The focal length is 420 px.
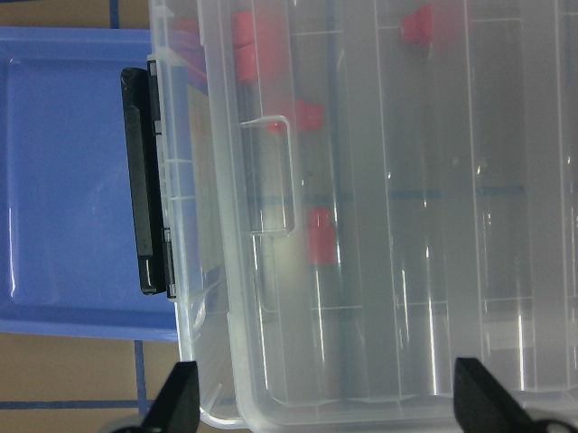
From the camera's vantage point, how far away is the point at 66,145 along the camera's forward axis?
47.2 cm

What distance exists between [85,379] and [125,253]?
161 millimetres

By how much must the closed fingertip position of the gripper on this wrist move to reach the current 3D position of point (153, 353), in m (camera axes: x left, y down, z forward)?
(0.174, 0.100, 0.328)

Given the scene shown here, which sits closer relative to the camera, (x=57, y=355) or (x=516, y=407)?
(x=516, y=407)

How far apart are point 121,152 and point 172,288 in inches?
8.94

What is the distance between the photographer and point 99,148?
47.1cm

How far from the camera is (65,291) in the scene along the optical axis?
0.486 meters

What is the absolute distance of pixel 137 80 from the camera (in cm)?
31.8

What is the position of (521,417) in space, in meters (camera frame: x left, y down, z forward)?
(-0.061, 0.053, 0.111)

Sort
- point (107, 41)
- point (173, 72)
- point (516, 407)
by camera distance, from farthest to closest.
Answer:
point (107, 41) > point (173, 72) > point (516, 407)

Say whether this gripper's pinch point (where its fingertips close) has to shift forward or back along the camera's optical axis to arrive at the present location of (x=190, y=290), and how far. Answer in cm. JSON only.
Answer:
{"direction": "forward", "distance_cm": 15.0}

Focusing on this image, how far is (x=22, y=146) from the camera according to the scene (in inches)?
18.66

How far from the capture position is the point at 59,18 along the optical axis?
0.461 meters

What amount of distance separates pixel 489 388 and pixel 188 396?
0.306 feet

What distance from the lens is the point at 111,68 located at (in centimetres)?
46.3

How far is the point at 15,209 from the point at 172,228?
29.0 centimetres

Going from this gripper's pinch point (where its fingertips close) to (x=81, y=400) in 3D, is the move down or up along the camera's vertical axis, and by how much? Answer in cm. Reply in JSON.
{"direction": "down", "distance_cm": 16.1}

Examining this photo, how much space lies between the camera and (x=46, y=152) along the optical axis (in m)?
0.474

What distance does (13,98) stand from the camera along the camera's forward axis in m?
0.470

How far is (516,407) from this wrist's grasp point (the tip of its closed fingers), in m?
0.069

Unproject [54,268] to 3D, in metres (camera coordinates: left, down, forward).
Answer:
(0.274, 0.058, 0.484)

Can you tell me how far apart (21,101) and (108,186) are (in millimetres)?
137

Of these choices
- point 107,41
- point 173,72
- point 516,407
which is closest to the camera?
point 516,407

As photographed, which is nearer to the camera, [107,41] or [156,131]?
[156,131]

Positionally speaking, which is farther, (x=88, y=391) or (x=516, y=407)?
(x=88, y=391)

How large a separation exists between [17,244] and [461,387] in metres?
0.508

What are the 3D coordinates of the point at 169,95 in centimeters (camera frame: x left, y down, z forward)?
(8.7, -8.7, 29.7)
